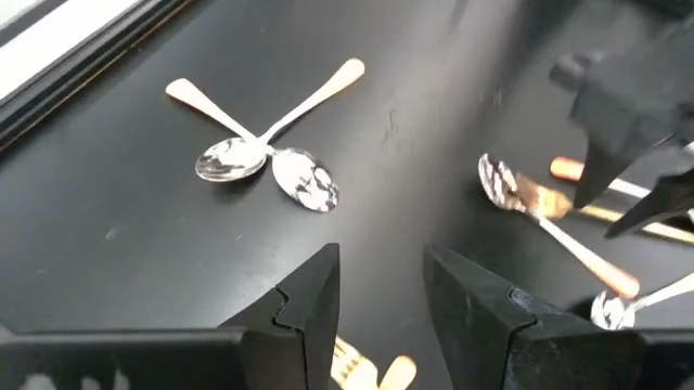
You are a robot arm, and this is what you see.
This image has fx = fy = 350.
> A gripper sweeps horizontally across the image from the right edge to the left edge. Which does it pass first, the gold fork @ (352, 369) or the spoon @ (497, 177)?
The spoon
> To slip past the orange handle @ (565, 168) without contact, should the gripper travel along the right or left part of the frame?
Left
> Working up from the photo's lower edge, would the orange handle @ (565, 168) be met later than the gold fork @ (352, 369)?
Yes
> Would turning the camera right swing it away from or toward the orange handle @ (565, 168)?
Toward
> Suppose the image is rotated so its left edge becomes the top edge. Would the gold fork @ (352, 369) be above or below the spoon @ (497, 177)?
Above
